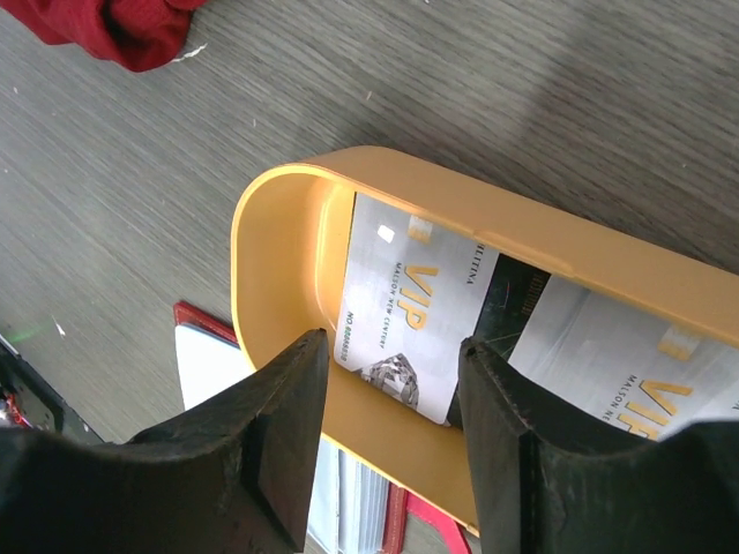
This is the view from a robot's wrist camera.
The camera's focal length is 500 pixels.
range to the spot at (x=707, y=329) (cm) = 9.6
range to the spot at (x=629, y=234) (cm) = 13.9
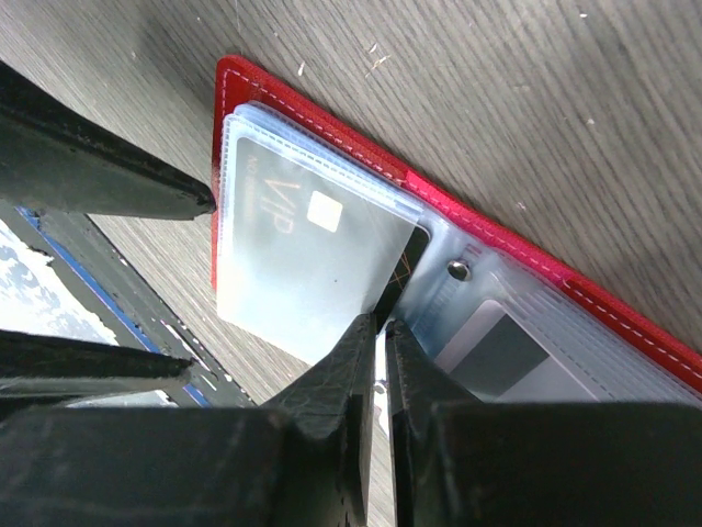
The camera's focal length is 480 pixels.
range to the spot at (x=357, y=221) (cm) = 12.1
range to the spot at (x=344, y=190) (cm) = 11.6
